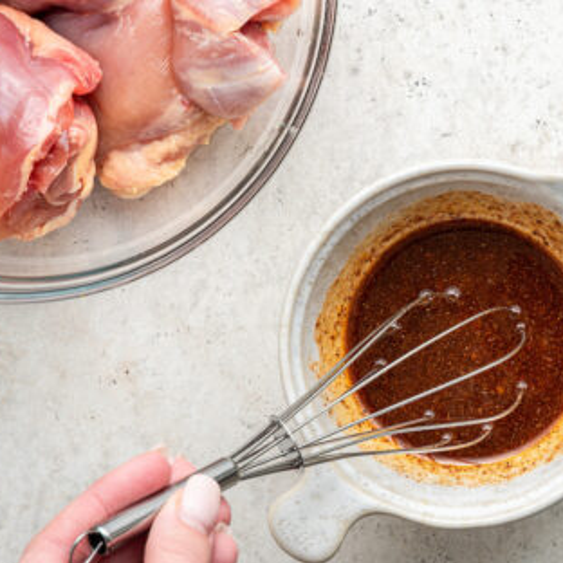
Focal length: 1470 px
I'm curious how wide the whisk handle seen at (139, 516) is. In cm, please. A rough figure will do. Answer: 1 cm
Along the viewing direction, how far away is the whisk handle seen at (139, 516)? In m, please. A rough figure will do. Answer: 0.50 m
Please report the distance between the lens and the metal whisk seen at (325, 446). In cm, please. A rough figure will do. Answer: 56 cm
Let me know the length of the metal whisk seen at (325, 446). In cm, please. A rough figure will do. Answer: 18 cm
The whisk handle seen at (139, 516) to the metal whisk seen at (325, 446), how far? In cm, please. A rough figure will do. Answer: 9 cm
